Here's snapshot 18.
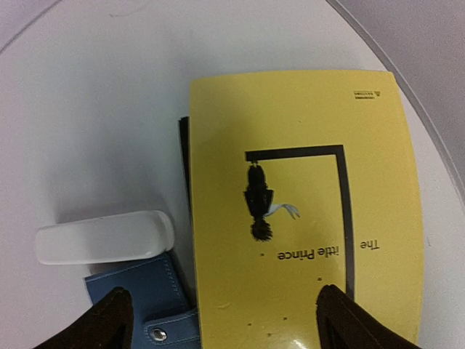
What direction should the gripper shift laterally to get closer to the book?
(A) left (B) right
B
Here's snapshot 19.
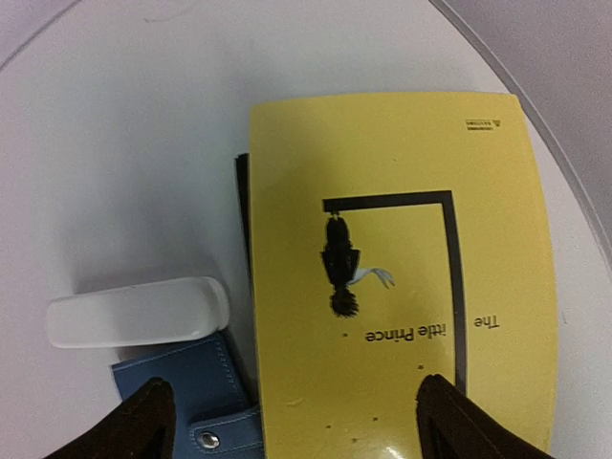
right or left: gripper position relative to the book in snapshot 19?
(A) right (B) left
B
